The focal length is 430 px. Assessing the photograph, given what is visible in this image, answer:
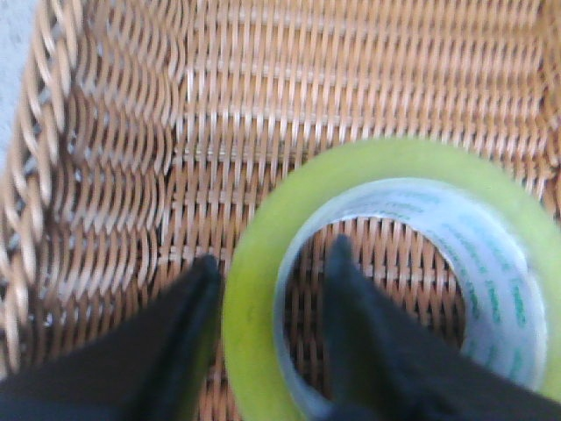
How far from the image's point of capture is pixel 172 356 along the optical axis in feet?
0.262

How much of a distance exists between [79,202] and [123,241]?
0.082ft

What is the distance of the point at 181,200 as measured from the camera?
185 mm

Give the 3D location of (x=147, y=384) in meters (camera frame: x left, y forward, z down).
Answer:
(0.020, 0.066, 0.030)

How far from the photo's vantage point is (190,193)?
18.6 cm

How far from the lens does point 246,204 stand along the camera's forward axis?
0.613 feet

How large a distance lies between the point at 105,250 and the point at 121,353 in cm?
8.7

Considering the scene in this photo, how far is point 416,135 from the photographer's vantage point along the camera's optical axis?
0.199 metres

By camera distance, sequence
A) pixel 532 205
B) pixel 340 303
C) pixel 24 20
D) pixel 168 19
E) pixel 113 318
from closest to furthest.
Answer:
1. pixel 340 303
2. pixel 532 205
3. pixel 113 318
4. pixel 168 19
5. pixel 24 20

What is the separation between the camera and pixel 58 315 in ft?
0.442

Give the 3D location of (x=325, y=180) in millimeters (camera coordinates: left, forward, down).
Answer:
(-14, 135, -3)

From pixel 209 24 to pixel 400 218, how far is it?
4.97 inches

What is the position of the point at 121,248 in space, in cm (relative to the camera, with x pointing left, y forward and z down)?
(6.0, 16.1, 2.1)

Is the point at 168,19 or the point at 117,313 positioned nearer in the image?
the point at 117,313

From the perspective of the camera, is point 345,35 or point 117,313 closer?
point 117,313

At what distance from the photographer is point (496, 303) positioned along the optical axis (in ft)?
0.494

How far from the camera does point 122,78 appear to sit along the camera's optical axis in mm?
163

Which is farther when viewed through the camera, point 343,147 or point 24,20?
point 24,20

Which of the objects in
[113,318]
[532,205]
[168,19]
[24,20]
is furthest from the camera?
[24,20]

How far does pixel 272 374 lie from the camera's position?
0.121m

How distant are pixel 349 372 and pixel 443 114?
0.457ft

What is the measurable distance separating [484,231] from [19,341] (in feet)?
0.472
